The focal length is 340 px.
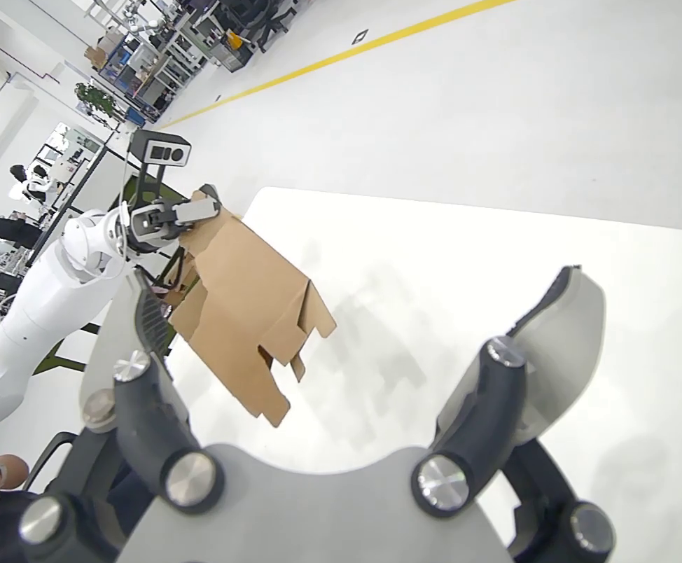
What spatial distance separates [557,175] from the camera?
3.334ft

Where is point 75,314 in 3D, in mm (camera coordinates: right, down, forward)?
(-372, 47, 451)

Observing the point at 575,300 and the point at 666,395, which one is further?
the point at 666,395

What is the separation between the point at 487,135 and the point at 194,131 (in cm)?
364.6

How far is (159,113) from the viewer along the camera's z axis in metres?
5.040

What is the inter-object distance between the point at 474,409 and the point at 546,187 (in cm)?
118.5

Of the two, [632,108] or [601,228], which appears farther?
[632,108]

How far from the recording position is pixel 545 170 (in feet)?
3.441

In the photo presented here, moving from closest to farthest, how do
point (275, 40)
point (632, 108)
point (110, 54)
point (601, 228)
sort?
point (601, 228) → point (632, 108) → point (275, 40) → point (110, 54)

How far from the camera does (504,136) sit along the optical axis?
1.204 m

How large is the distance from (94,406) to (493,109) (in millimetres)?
1563

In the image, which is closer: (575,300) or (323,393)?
(575,300)

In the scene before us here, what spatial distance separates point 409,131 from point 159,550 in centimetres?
171.8

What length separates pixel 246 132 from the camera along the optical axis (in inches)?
111.10

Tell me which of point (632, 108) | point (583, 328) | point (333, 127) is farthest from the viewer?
point (333, 127)

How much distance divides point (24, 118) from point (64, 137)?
2.750 feet

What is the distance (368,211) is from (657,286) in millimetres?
378

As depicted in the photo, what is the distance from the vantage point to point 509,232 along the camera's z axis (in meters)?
0.389

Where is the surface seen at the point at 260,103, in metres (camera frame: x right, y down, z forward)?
(-0.750, -1.641, 2.907)

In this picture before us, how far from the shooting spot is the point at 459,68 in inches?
59.75

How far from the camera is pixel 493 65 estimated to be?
138.4cm

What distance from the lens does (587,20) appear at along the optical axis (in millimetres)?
1166

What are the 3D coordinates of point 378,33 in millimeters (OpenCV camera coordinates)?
(262, -1744, 2166)
